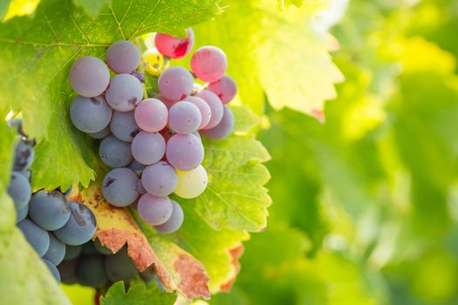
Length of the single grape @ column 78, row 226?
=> 1.5 cm.
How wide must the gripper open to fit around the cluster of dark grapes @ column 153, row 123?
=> 5.8 cm.
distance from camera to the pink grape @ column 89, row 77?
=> 36.5 cm.
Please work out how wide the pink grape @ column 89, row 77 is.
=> 1.4 cm.
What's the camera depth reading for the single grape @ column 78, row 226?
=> 37.0 cm.
